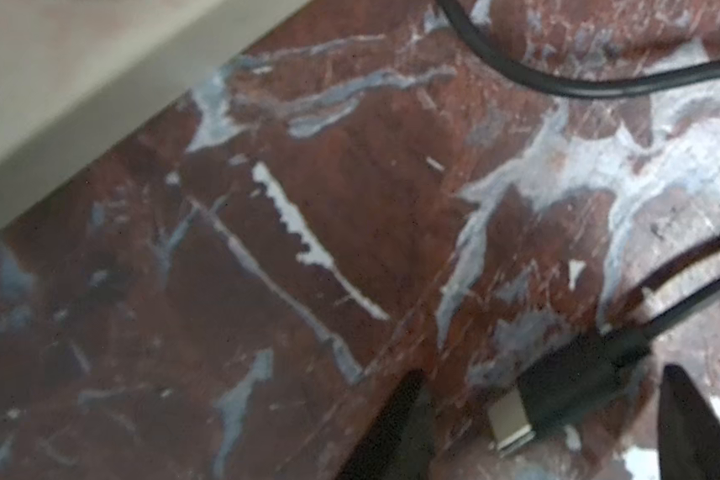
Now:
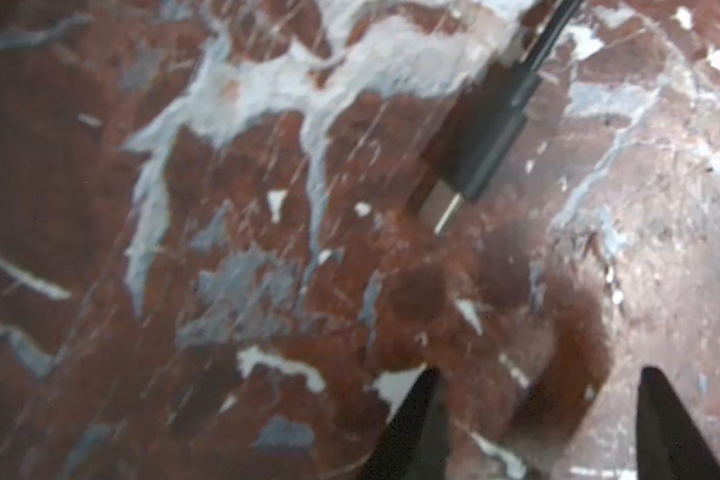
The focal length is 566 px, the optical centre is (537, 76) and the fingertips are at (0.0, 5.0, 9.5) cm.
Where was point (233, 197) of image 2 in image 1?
[540, 258]
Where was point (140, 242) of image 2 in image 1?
[454, 283]
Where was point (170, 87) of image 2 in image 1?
[508, 147]
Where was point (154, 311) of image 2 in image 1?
[452, 347]
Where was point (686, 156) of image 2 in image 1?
out of view
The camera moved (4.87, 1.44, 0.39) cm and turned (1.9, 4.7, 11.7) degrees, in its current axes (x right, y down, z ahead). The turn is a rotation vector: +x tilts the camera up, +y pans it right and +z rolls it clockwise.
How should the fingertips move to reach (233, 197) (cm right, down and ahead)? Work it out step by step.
Match in image 1: (540, 258)
Lens distortion: small
Corrected for the turn = (540, 258) rotated by (-1.9, -4.7, -11.7) degrees = (533, 279)
Shift in x = 533 - 233 = 300 px
Pixels from centre = 533 - 537 = -4 px
Depth = (focal length × move right - pixels from centre × move ahead) / shift = (566 × 4.87 - (-4) × 0.39) / 300 = (2756.42 - (-1.56)) / 300 = 2757.98 / 300 = 9.2 cm
Right of the camera ≈ -4.9 cm
Down from the camera ≈ 1.8 cm
From the fingertips = (right, down, depth) - fingertips = (-4.9, 1.8, 9.2) - (0.0, 5.0, 9.5) = (-4.9, -3.2, -0.3) cm
Would the fingertips close on that exact spot? no
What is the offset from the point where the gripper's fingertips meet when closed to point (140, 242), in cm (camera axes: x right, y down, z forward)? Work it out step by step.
Match in image 1: (454, 283)
Lens distortion: small
Corrected for the turn = (454, 283) rotated by (-1.9, -4.7, -11.7) degrees = (452, 325)
Shift in x = 452 - 140 = 312 px
Pixels from centre = 452 - 537 = -85 px
Depth = (focal length × move right - pixels from centre × move ahead) / shift = (566 × 4.87 - (-85) × 0.39) / 312 = (2756.42 - (-33.15)) / 312 = 2789.57 / 312 = 8.9 cm
Right of the camera = (x - centre x) × depth / focal length = (140 - 537) × 8.9 / 566 = -6.2 cm
Down from the camera = (y - centre y) × depth / focal length = (242 - 76) × 8.9 / 566 = 2.6 cm
From the fingertips = (right, down, depth) - fingertips = (-6.2, 2.6, 8.9) - (0.0, 5.0, 9.5) = (-6.2, -2.4, -0.6) cm
Would the fingertips close on that exact spot? no
